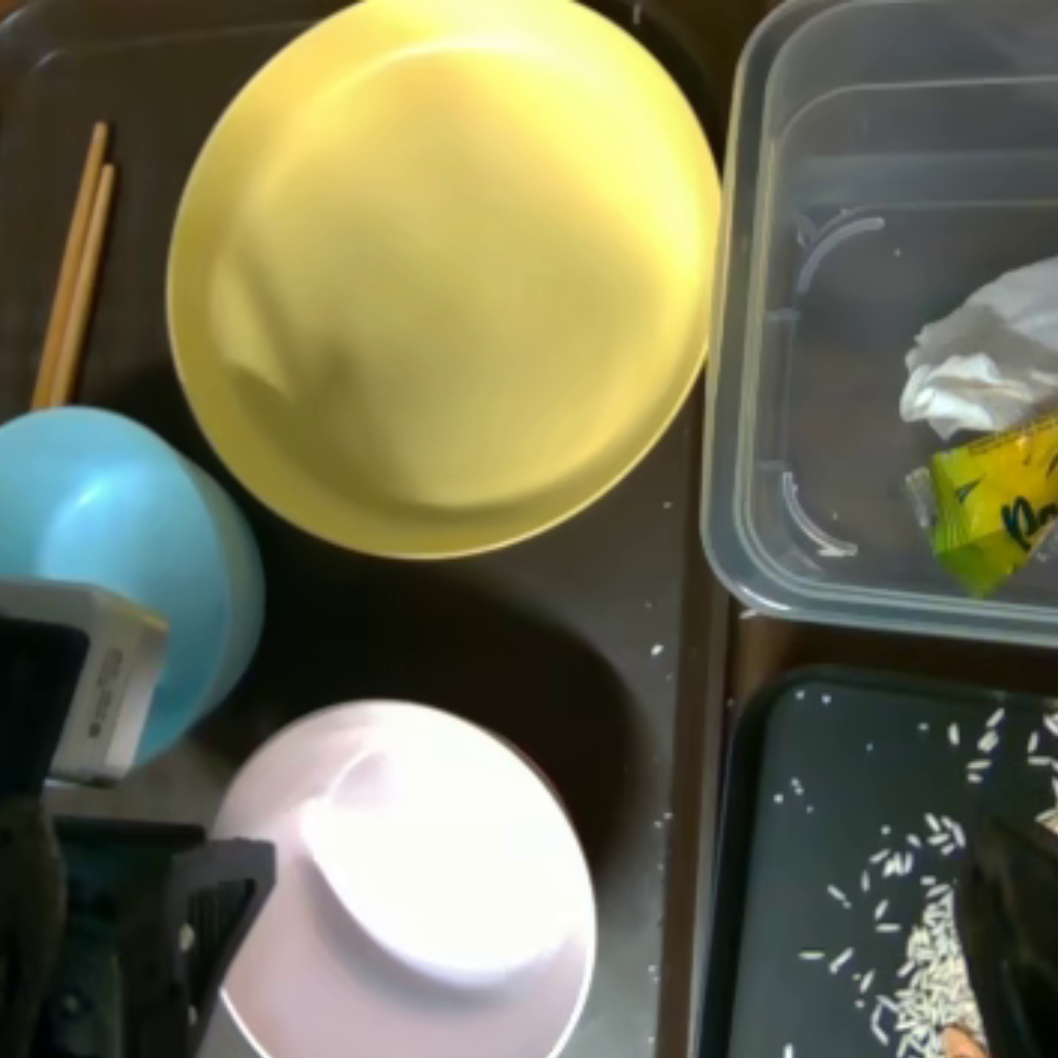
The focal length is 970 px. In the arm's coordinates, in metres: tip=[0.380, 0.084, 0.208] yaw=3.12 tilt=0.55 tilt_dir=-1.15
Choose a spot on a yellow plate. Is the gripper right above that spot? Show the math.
Yellow plate: at (449, 222)
Spot straight below the gripper: (675, 692)
Error right in the image ≈ -0.073 m
Error up in the image ≈ 0.152 m
Image right, in the arm's axes = (cos(yaw), sin(yaw)) = (cos(3.12), sin(3.12)) = (-1.000, 0.022)
Image up, in the arm's axes = (-sin(yaw), cos(yaw)) = (-0.022, -1.000)
Move = error right × image right + error up × image up = -0.073 × (-1.000, 0.022) + 0.152 × (-0.022, -1.000) = (0.070, -0.154) m
New position = tip + move = (0.380, 0.084) + (0.070, -0.154) = (0.450, -0.070) m
Distance to move = √(0.070² + (-0.154)²) = 0.169 m
Lined up (within 0.02 m)? 0.169 ≥ 0.02, so no
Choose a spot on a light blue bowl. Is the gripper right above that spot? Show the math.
Light blue bowl: at (76, 503)
Spot straight below the gripper: (675, 692)
Error right in the image ≈ -0.215 m
Error up in the image ≈ 0.061 m
Image right, in the arm's axes = (cos(yaw), sin(yaw)) = (cos(3.12), sin(3.12)) = (-1.000, 0.022)
Image up, in the arm's axes = (-sin(yaw), cos(yaw)) = (-0.022, -1.000)
Move = error right × image right + error up × image up = -0.215 × (-1.000, 0.022) + 0.061 × (-0.022, -1.000) = (0.214, -0.066) m
New position = tip + move = (0.380, 0.084) + (0.214, -0.066) = (0.594, 0.018) m
Distance to move = √(0.214² + (-0.066)²) = 0.224 m
Lined up (within 0.02 m)? 0.224 ≥ 0.02, so no
